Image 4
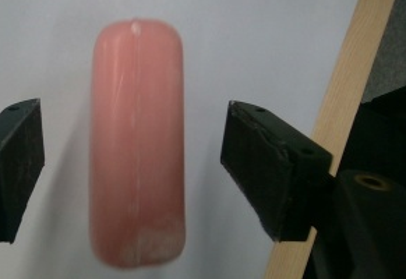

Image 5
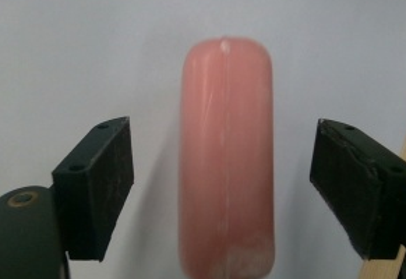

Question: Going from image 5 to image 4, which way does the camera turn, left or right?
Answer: Right.

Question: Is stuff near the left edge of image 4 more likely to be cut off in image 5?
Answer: No.

